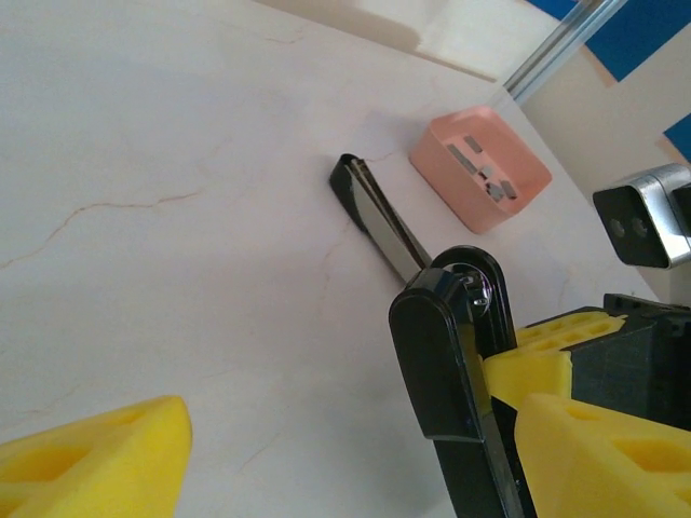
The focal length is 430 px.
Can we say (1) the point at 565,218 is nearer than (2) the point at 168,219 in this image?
No

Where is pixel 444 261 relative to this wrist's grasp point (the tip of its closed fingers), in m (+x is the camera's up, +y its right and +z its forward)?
(0.033, 0.045, 0.107)

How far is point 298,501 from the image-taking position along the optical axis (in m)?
0.214

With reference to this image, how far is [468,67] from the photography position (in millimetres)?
726

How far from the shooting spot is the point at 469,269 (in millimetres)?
195

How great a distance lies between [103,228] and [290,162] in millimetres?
160

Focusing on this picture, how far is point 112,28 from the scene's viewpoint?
33.1cm

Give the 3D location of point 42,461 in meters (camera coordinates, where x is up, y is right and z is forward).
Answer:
(-0.034, -0.051, 0.071)

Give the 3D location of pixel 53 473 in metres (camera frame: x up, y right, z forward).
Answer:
(-0.036, -0.050, 0.071)

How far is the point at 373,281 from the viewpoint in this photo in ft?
1.076

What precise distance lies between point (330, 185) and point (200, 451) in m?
0.231

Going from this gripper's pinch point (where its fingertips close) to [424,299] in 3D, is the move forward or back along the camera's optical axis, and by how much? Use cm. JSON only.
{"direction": "forward", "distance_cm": 6.1}

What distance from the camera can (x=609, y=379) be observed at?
167 millimetres

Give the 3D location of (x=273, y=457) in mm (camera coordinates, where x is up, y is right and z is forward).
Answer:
(-103, -38, 220)

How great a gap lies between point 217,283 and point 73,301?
75 mm

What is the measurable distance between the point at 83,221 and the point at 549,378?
24.8 cm

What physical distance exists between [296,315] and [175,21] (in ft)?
0.973

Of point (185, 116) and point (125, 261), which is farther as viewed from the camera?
point (185, 116)

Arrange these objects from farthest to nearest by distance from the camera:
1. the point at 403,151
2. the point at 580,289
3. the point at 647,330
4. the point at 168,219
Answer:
the point at 580,289
the point at 403,151
the point at 168,219
the point at 647,330

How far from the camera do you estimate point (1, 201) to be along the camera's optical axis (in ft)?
0.717

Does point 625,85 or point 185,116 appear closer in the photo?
point 185,116

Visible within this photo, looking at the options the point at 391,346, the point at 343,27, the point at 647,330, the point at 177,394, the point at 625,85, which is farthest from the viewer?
the point at 625,85

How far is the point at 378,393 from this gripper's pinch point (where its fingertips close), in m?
0.189

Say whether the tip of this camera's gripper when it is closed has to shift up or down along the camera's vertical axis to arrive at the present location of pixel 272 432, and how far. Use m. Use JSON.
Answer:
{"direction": "down", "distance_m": 0.058}

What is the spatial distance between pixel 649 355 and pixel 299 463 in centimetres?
17.1

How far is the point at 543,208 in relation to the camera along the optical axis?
1.867 feet

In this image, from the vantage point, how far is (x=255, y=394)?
233mm
